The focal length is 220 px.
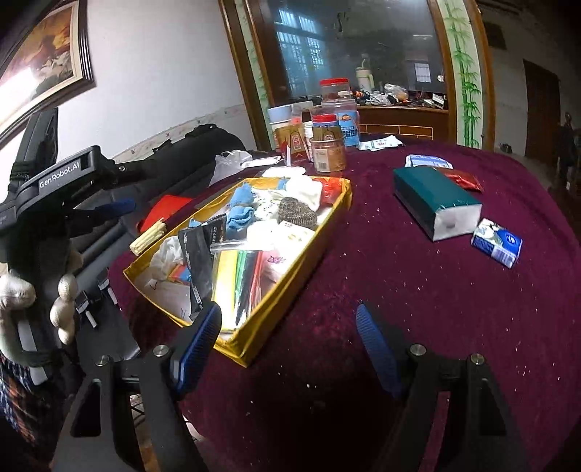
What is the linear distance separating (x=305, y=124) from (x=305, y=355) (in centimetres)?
55.3

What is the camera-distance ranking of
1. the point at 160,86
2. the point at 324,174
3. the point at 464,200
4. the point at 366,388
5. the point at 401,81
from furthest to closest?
the point at 160,86, the point at 401,81, the point at 324,174, the point at 464,200, the point at 366,388

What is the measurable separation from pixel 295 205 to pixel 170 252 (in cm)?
18.2

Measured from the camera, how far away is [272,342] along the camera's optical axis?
195 mm

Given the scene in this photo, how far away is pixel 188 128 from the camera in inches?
54.92

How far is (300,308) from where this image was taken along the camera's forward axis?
0.221 m

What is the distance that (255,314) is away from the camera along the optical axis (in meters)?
0.163

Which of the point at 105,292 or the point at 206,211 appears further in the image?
the point at 105,292

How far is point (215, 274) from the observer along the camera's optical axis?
20.9cm

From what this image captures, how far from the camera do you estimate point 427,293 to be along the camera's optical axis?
0.197m

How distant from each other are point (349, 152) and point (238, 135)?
1488mm

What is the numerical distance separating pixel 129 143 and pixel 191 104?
57.6cm

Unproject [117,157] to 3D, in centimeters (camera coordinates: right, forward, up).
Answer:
(-109.8, 102.7, 55.8)

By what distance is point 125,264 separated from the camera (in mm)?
363

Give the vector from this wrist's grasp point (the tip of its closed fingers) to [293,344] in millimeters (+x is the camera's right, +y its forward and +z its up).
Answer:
(3, 60, -55)

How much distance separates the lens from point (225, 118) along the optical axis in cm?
161.6

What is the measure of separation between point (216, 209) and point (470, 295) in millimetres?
415

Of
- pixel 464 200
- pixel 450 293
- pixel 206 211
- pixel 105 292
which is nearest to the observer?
pixel 450 293

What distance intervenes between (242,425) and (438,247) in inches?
11.49

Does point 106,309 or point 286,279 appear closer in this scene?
point 286,279

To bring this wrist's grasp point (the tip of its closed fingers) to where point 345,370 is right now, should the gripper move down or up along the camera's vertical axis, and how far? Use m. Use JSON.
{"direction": "down", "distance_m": 0.068}

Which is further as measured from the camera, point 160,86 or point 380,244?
point 160,86

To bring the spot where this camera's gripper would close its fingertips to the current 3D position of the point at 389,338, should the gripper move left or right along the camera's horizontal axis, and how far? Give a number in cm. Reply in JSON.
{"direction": "right", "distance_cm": 3.9}

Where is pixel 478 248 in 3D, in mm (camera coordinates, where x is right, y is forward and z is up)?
(252, 218, -5)

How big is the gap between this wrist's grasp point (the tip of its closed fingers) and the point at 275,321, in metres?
0.073

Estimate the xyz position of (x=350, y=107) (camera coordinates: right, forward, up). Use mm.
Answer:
(170, 521, 382)

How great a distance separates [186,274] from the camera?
26.1cm
